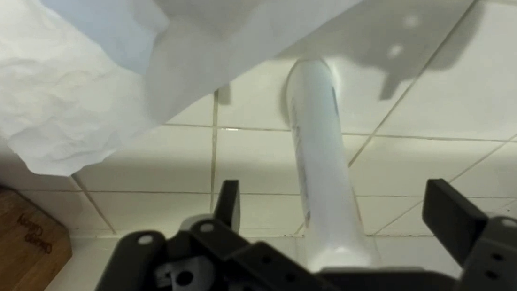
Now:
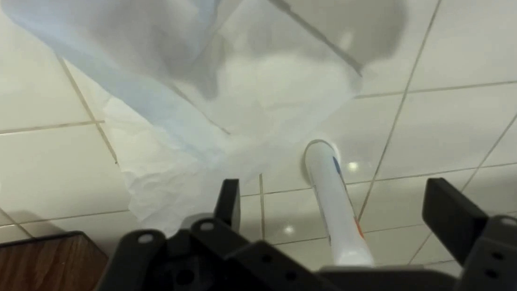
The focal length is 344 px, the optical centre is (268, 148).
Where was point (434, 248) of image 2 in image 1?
[408, 222]
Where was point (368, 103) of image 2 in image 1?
[414, 5]
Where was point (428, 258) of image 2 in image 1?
[397, 230]
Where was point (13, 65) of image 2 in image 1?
out of view
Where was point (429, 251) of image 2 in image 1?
[402, 224]
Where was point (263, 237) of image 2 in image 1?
[212, 183]
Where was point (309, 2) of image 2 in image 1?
out of view
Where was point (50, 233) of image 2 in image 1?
out of view
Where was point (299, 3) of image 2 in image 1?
out of view
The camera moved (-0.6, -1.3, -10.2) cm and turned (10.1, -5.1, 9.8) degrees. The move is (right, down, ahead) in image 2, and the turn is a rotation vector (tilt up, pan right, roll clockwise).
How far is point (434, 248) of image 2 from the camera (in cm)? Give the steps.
Same point in image 1: (408, 222)
Lens distortion: small
Without the rotation = (408, 222) rotated by (-10.1, 5.1, -9.8) degrees = (471, 262)
Shift in x = 471 − 434 = 37 px
Pixels from centre = 471 − 268 = 203 px
Depth = (focal length × move right − pixels from centre × move ahead) ÷ shift = (344 × (-0.6) − 203 × (-10.2)) ÷ 37 = (-206.4 − (-2070.6)) ÷ 37 = 1864.2 ÷ 37 = 50.4 cm
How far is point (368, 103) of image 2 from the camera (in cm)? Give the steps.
Same point in image 1: (414, 5)
Lens distortion: small
Without the rotation = (414, 5) rotated by (-10.1, 5.1, -9.8) degrees = (420, 43)
Shift in y = 43 − 103 = -60 px
Pixels from centre = 43 − 148 = -105 px
Depth = (focal length × move down − pixels from centre × move ahead) ÷ shift = (344 × (-1.3) − (-105) × (-10.2)) ÷ (-60) = (-447.2 − 1071) ÷ (-60) = -1518.2 ÷ (-60) = 25.3 cm
